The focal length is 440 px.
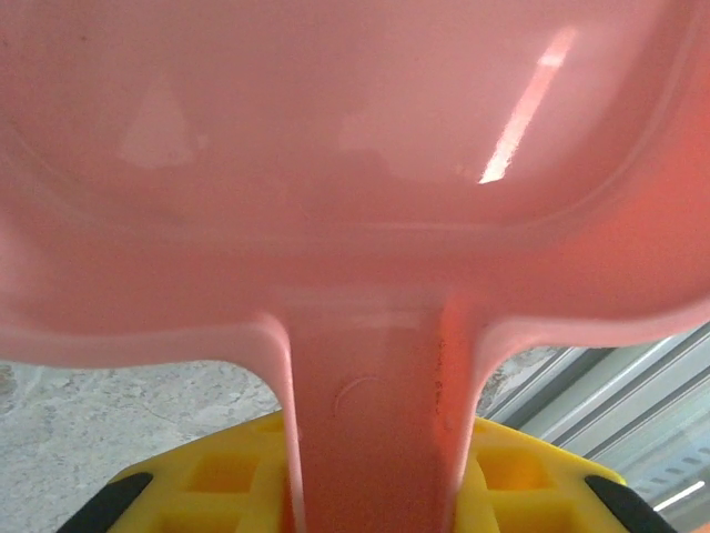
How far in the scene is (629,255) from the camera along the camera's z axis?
0.235 ft

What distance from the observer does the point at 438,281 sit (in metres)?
0.07

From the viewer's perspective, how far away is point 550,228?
81mm

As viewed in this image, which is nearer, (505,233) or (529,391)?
(505,233)

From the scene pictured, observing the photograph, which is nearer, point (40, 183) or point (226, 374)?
point (40, 183)

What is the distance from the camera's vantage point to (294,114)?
82 mm

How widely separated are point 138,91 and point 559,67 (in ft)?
0.26

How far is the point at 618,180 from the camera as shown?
0.08 metres

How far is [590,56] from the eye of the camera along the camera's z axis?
82 mm

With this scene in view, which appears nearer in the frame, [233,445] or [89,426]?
[233,445]

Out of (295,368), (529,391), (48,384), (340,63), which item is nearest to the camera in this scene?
(295,368)

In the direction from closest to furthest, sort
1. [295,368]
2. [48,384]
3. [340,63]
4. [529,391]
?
[295,368] < [340,63] < [48,384] < [529,391]

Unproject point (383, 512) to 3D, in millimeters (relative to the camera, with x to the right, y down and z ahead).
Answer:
(3, 36, 63)

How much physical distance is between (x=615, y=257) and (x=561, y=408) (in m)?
0.15

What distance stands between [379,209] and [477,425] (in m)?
0.04

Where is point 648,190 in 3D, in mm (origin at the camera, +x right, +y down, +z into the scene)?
(52, -14, 78)

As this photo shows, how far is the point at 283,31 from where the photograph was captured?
0.08 meters

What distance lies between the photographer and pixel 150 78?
0.258 feet

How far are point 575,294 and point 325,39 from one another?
0.06 meters

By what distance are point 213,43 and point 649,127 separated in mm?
82

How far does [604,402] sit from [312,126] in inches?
7.33

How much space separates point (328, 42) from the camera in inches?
3.07

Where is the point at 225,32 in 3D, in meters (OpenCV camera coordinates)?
(-0.024, -0.041, 0.076)
